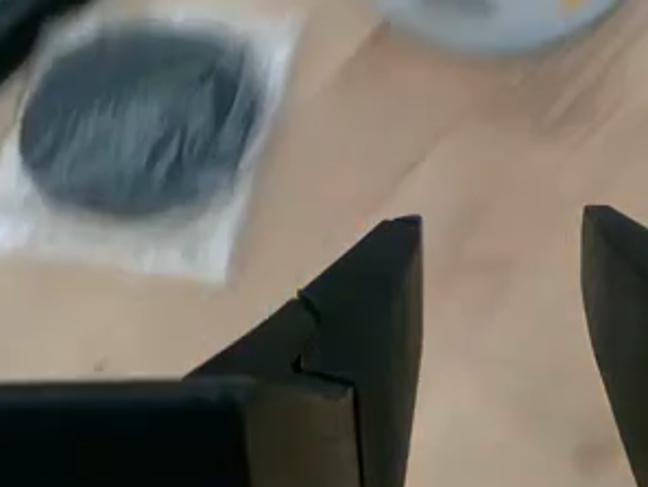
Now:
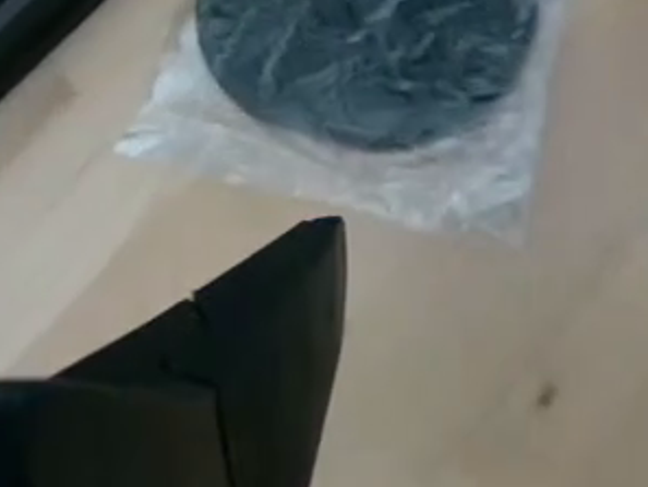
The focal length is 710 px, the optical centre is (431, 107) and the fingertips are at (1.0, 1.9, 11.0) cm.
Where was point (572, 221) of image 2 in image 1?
[266, 259]
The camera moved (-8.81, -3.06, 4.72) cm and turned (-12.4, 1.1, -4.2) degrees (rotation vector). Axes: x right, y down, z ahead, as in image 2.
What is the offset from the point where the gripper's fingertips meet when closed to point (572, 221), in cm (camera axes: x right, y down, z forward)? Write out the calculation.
In image 1: (266, 259)
Lens distortion: small
Corrected for the turn = (266, 259) rotated by (12.4, -1.1, 4.2) degrees = (250, 91)
Parallax in x = 250 − 572 = -322 px
Pixels from centre = 250 − 431 = -181 px
Depth = (focal length × move right − pixels from centre × move ahead) ÷ parallax = (710 × (-8.81) − (-181) × 4.72) ÷ (-322) = (-6255.1 − (-854.32)) ÷ (-322) = -5400.78 ÷ (-322) = 16.8 cm
Right of the camera = (x − centre x) × depth ÷ focal length = (572 − 431) × 16.8 ÷ 710 = 3.3 cm
Down from the camera = (y − centre y) × depth ÷ focal length = (221 − 107) × 16.8 ÷ 710 = 2.7 cm
Offset = (right, down, depth) − fingertips = (3.3, 2.7, 16.8) − (1.0, 1.9, 11.0) = (2.3, 0.8, 5.8) cm
Between the fingers? no
